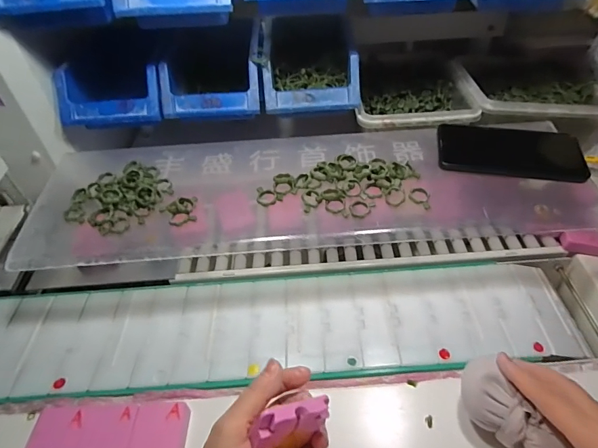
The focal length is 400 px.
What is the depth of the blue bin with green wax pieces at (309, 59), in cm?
55.5
